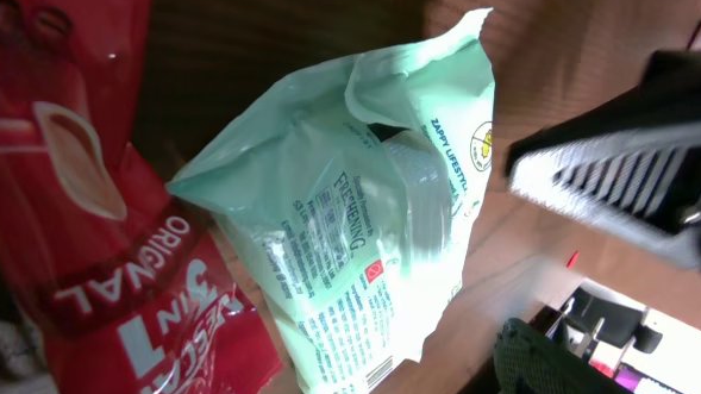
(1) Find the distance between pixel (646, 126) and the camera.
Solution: Maybe 4.6 inches.
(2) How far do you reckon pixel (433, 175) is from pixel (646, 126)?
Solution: Looks like 2.7 inches.
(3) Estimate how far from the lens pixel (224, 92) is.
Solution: Depth: 3.6 inches.
